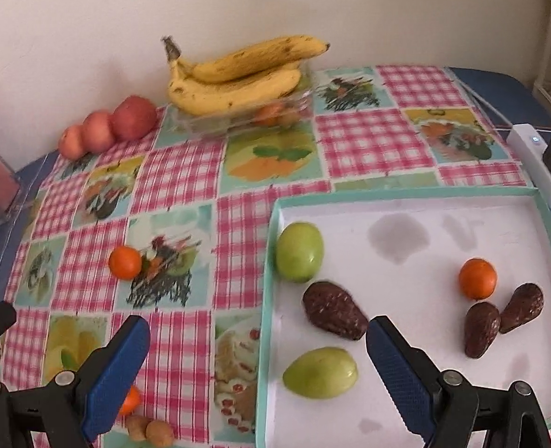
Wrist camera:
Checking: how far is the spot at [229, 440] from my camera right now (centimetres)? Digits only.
18.1
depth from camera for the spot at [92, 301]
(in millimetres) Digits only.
276
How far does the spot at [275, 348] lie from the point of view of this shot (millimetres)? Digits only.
213
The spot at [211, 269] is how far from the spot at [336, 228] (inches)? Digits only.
4.9
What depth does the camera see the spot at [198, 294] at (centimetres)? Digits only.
25.8
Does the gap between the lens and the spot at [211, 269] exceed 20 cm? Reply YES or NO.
YES
